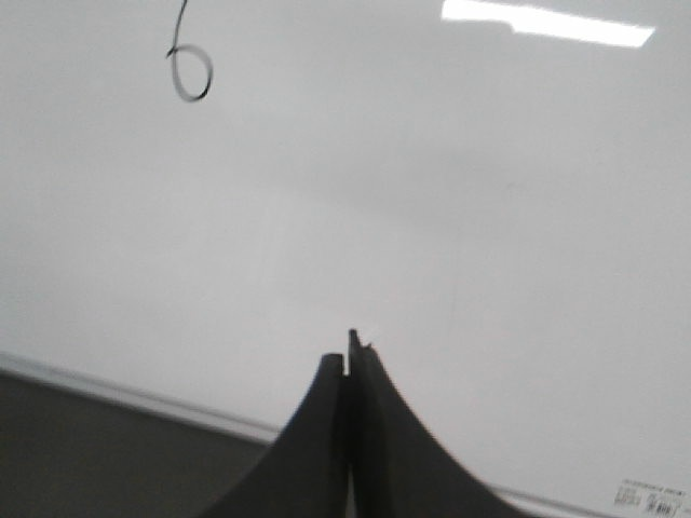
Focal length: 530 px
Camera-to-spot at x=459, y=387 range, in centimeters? Approximately 42.1cm.
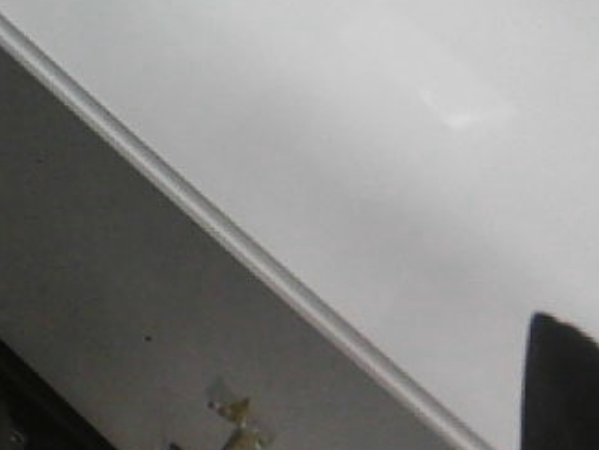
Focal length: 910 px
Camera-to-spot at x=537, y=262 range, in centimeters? Approximately 36.5cm.
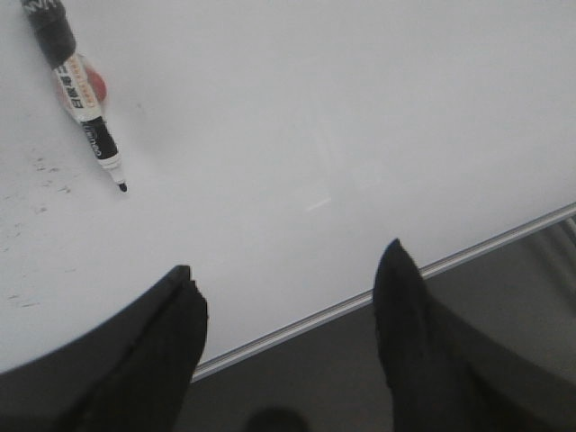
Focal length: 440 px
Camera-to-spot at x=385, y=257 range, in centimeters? Approximately 12.0cm.
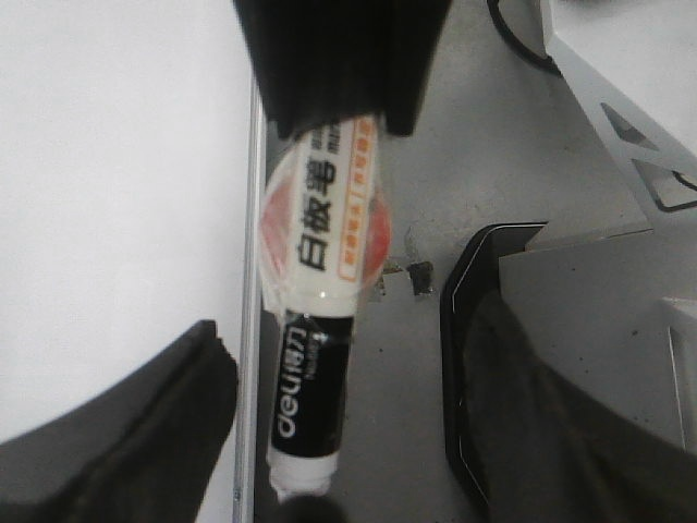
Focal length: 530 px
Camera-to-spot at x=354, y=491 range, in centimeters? Approximately 99.8cm.
